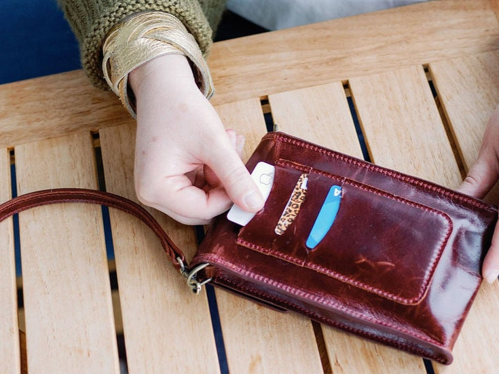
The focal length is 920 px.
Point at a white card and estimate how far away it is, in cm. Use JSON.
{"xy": [264, 187], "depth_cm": 67.1}
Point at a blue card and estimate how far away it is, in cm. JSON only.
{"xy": [325, 216], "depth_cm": 65.8}
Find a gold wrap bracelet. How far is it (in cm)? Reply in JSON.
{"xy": [146, 47], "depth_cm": 69.3}
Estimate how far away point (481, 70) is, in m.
0.77
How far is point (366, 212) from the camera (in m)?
0.66
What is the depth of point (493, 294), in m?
0.67
